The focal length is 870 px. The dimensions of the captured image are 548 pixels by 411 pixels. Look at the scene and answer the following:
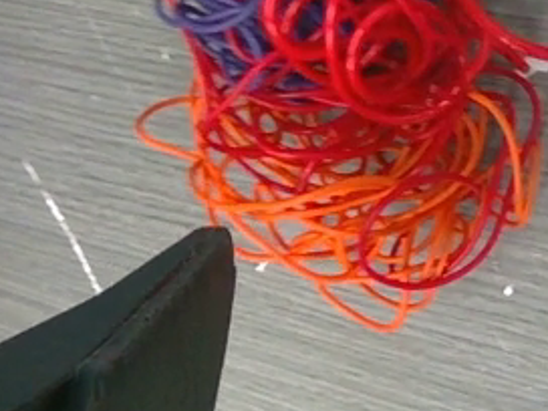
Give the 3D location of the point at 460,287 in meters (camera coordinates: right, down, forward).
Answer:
(0.054, 0.023, 0.247)

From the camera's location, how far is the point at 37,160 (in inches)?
12.51

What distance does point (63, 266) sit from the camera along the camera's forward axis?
0.324 metres

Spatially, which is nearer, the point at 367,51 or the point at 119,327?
the point at 119,327

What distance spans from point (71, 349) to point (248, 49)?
11.5 centimetres

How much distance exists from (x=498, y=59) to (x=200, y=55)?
0.076 metres

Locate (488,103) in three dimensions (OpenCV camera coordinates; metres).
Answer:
(0.052, -0.025, 0.205)

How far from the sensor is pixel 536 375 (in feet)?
0.791

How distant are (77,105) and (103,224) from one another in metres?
0.041

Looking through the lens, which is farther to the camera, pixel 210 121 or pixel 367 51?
pixel 210 121

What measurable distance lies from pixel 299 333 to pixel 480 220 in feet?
0.272

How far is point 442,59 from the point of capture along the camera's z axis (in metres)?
0.198

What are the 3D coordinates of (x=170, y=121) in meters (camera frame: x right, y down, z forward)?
(-0.032, -0.027, 0.284)

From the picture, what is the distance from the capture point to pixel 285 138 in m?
0.216

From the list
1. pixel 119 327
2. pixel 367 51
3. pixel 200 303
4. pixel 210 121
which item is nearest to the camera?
pixel 119 327

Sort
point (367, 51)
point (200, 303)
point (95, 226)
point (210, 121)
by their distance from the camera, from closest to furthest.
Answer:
point (200, 303)
point (367, 51)
point (210, 121)
point (95, 226)

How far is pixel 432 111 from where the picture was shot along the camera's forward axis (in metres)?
0.198

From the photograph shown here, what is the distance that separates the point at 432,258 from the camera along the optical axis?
0.727 ft

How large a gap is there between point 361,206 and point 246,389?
0.110 m

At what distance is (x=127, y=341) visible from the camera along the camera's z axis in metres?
0.100

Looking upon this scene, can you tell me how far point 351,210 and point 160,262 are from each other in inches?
3.40

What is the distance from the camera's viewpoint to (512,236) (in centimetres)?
23.5

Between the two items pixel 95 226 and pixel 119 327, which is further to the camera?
pixel 95 226
